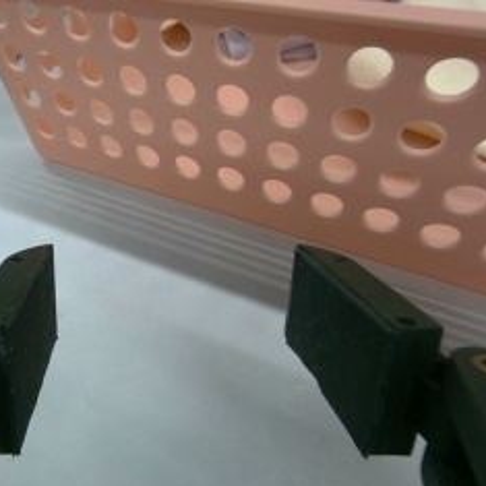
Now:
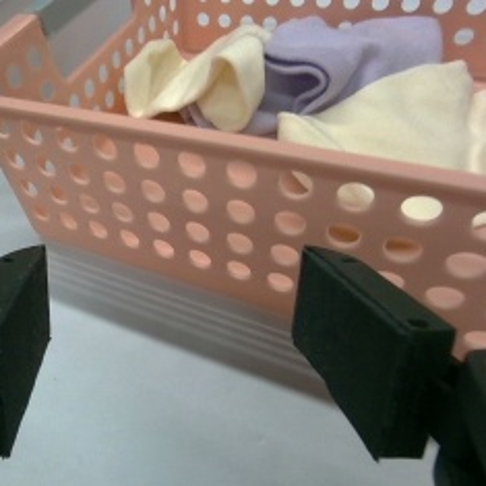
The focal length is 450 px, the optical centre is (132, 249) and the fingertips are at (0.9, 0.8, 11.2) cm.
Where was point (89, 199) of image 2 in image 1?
[102, 108]
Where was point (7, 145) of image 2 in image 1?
[4, 39]
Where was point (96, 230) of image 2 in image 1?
[108, 147]
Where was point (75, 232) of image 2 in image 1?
[84, 151]
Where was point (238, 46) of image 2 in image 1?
out of view
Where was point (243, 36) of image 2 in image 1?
out of view
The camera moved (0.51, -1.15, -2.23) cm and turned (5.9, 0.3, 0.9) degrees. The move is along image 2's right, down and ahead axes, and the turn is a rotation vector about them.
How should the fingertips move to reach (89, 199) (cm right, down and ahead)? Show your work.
Same point in image 1: (102, 108)
Lens distortion: small
Corrected for the turn = (102, 108) rotated by (-5.9, -0.3, -0.9) degrees = (99, 158)
Shift in y = 158 - 199 = -41 px
Pixels from centre = 158 - 249 = -91 px
Depth = (focal length * move down - pixels from centre * move ahead) / shift = (450 * (-1.15) - (-91) * (-2.23)) / (-41) = (-517.5 - 202.93) / (-41) = -720.43 / (-41) = 17.6 cm
Right of the camera = (x - centre x) * depth / focal length = (89 - 132) * 17.6 / 450 = -1.7 cm
Down from the camera = (y - centre y) * depth / focal length = (199 - 249) * 17.6 / 450 = -2.0 cm
From the fingertips = (right, down, depth) - fingertips = (-1.7, -2.0, 17.6) - (0.9, 0.8, 11.2) = (-2.6, -2.8, 6.4) cm
Would the fingertips close on that exact spot? no
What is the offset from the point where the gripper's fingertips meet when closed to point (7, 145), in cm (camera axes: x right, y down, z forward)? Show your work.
Same point in image 1: (4, 39)
Lens distortion: small
Corrected for the turn = (4, 39) rotated by (-5.9, -0.3, -0.9) degrees = (4, 95)
Shift in y = 95 - 145 = -50 px
Pixels from centre = 95 - 249 = -154 px
Depth = (focal length * move down - pixels from centre * move ahead) / shift = (450 * (-1.15) - (-154) * (-2.23)) / (-50) = (-517.5 - 343.42) / (-50) = -860.92 / (-50) = 17.2 cm
Right of the camera = (x - centre x) * depth / focal length = (7 - 132) * 17.2 / 450 = -4.8 cm
Down from the camera = (y - centre y) * depth / focal length = (145 - 249) * 17.2 / 450 = -4.0 cm
From the fingertips = (right, down, depth) - fingertips = (-4.8, -4.0, 17.2) - (0.9, 0.8, 11.2) = (-5.7, -4.8, 6.0) cm
Would the fingertips close on that exact spot? no
